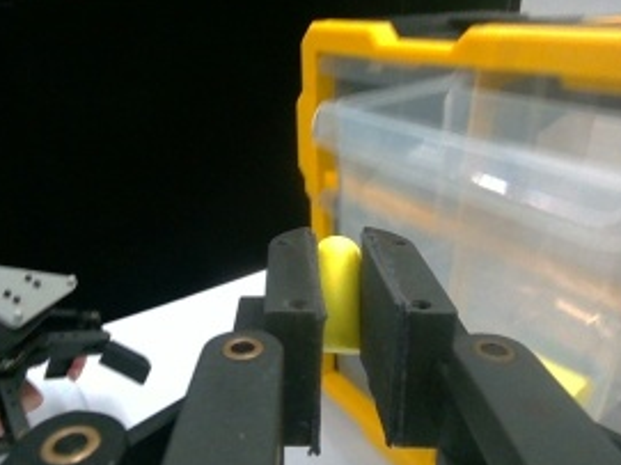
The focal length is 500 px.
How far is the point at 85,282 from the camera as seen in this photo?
1283mm

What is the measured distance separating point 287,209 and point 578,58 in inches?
53.59

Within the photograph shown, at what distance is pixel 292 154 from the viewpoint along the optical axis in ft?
4.839

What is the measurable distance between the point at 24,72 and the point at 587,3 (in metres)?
1.461

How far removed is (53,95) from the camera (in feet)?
3.520

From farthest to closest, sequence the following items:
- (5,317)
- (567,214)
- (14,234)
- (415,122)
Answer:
(14,234)
(5,317)
(415,122)
(567,214)

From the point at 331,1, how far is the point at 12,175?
907 millimetres

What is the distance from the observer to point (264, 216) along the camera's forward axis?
1.513 metres

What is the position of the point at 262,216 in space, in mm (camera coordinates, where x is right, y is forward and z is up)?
(-146, 1506, 48)

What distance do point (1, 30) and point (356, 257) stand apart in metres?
1.151

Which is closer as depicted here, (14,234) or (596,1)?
(14,234)

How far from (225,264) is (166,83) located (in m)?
0.558

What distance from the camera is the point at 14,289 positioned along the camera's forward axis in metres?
0.329

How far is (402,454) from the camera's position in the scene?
0.368m

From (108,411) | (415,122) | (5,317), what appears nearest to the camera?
(415,122)

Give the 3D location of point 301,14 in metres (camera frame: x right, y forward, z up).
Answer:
(-0.025, 1.314, 0.569)

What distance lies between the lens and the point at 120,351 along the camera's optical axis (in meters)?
0.389

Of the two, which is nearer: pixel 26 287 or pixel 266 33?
pixel 26 287

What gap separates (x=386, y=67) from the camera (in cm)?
28.4

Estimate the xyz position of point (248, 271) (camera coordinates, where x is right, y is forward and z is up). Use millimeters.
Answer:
(-195, 1561, -123)

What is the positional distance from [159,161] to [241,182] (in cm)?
24.9

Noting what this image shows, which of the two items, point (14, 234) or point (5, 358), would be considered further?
point (14, 234)

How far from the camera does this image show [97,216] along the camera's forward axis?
1.232m
